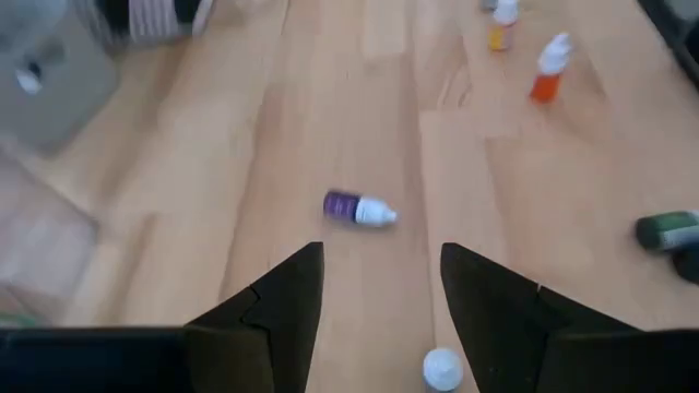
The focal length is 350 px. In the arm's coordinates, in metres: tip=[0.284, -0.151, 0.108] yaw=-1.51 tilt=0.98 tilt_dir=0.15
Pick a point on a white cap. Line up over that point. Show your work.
White cap: pixel (442, 369)
Spot straight below the gripper: (399, 351)
Error right in the image: about 0.020 m
Error up in the image: about -0.017 m
Image right, in the arm's axes = (cos(yaw), sin(yaw)) = (cos(-1.51), sin(-1.51)) = (0.061, -0.998)
Image up, in the arm's axes = (-sin(yaw), cos(yaw)) = (0.998, 0.061)
Move = error right * image right + error up * image up = 0.020 * (0.061, -0.998) + (-0.017) * (0.998, 0.061) = (-0.016, -0.021) m
Goal = tip + move = (0.284, -0.151) + (-0.016, -0.021) = (0.268, -0.172) m
Distance to move = sqrt((-0.016)^2 + (-0.021)^2) = 0.026 m
Lined up already (within 0.02 m)? 0.026 >= 0.02, so no
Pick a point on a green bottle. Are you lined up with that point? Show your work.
Green bottle: pixel (668, 229)
Spot straight below the gripper: (399, 351)
Error right in the image: about 0.152 m
Error up in the image: about 0.050 m
Image right, in the arm's axes = (cos(yaw), sin(yaw)) = (cos(-1.51), sin(-1.51)) = (0.061, -0.998)
Image up, in the arm's axes = (-sin(yaw), cos(yaw)) = (0.998, 0.061)
Move = error right * image right + error up * image up = 0.152 * (0.061, -0.998) + 0.050 * (0.998, 0.061) = (0.059, -0.149) m
Goal = tip + move = (0.284, -0.151) + (0.059, -0.149) = (0.343, -0.300) m
Distance to move = sqrt(0.059^2 + (-0.149)^2) = 0.160 m
Lined up (within 0.02 m)? 0.160 >= 0.02, so no
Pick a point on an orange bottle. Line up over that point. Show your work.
Orange bottle: pixel (554, 58)
Spot straight below the gripper: (399, 351)
Error right in the image: about 0.124 m
Error up in the image: about 0.176 m
Image right, in the arm's axes = (cos(yaw), sin(yaw)) = (cos(-1.51), sin(-1.51)) = (0.061, -0.998)
Image up, in the arm's axes = (-sin(yaw), cos(yaw)) = (0.998, 0.061)
Move = error right * image right + error up * image up = 0.124 * (0.061, -0.998) + 0.176 * (0.998, 0.061) = (0.183, -0.113) m
Goal = tip + move = (0.284, -0.151) + (0.183, -0.113) = (0.467, -0.264) m
Distance to move = sqrt(0.183^2 + (-0.113)^2) = 0.215 m
Lined up already (within 0.02 m)? 0.215 >= 0.02, so no
